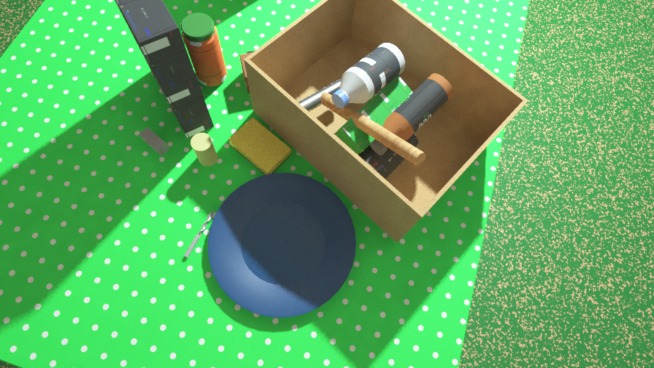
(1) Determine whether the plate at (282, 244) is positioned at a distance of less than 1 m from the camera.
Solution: Yes
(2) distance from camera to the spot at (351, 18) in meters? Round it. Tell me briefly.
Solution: About 0.92 m from the camera.
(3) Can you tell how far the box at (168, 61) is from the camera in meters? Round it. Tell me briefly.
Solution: I'd say 0.64 m.
